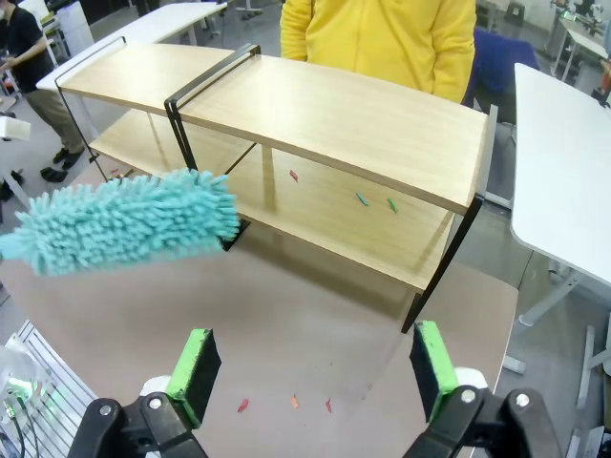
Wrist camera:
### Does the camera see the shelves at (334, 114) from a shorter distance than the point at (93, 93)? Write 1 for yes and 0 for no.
1

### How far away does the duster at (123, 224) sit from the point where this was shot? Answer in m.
0.352 metres from the camera.

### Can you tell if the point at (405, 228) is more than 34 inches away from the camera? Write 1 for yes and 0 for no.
0

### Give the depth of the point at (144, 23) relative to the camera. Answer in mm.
It's about 1692 millimetres away.

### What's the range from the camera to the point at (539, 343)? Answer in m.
It's about 1.169 metres away.

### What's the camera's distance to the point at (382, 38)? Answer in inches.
That's 25.0 inches.

